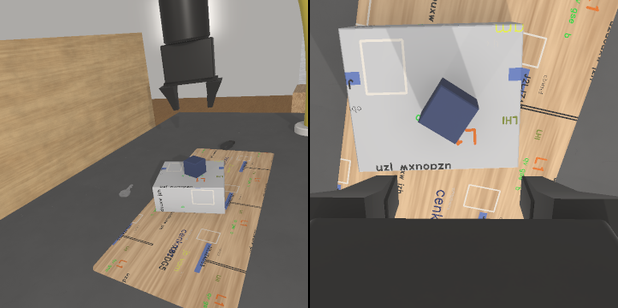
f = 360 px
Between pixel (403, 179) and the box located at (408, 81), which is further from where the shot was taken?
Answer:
The farther one is pixel (403, 179).
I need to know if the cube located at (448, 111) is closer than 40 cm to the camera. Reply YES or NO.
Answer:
YES.
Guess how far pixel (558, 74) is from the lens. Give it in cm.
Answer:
I'd estimate 31.6 cm.
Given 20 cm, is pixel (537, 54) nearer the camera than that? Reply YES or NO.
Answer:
NO.
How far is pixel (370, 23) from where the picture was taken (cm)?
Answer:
It's roughly 29.7 cm from the lens.
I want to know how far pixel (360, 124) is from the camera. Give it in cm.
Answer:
Close to 27.2 cm.
